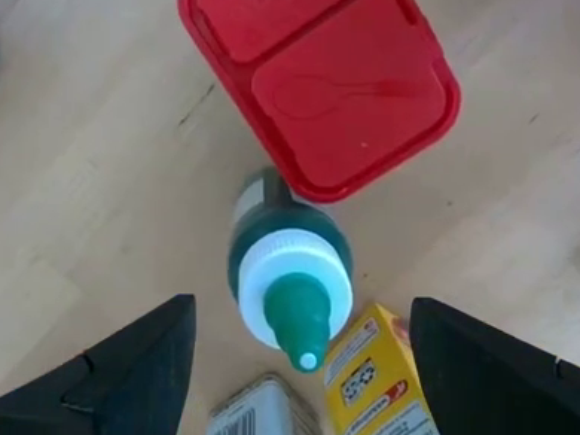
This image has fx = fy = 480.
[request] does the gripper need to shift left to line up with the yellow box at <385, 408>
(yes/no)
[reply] no
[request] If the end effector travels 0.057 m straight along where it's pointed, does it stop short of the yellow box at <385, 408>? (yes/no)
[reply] no
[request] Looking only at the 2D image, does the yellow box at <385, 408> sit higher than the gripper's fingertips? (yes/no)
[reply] no
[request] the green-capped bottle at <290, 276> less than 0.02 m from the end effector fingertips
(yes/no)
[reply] yes
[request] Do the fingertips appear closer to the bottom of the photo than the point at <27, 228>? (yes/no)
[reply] yes
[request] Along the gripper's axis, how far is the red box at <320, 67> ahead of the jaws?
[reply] ~2.0 cm
